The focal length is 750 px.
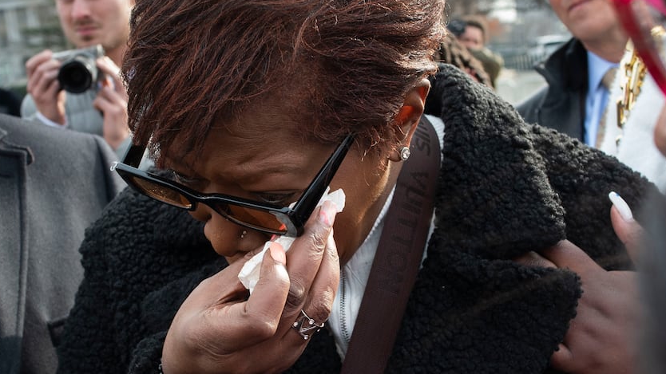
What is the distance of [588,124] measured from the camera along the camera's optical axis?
393cm

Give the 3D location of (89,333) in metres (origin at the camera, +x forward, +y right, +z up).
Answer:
(1.83, -0.61, -0.37)

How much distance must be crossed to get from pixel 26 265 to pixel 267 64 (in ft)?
4.02

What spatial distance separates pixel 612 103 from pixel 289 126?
1390mm

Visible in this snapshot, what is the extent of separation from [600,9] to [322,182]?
269 centimetres

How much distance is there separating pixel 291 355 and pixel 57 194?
1339 millimetres

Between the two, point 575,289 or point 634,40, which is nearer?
point 634,40

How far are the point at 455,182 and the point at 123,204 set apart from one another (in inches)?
33.9

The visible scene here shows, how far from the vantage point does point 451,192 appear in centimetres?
165

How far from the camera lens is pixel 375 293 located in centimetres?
158

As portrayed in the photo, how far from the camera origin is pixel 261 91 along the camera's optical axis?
4.50 feet

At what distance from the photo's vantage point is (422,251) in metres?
1.64

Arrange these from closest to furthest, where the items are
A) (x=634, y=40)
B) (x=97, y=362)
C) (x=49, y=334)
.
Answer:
(x=634, y=40) < (x=97, y=362) < (x=49, y=334)

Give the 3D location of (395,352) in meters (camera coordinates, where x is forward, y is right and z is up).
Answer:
(1.58, 0.13, -0.34)

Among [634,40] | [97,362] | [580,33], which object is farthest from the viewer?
[580,33]

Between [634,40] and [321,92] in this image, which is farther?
[321,92]

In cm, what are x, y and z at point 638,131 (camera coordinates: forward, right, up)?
(199, 77, 14)

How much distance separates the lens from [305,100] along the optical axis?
1.43 metres

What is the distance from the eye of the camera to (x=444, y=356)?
1.56 metres

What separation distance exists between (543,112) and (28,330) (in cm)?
295

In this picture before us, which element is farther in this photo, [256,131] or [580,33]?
[580,33]

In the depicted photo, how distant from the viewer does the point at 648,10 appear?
0.79 m

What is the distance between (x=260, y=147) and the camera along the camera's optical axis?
1.43 metres
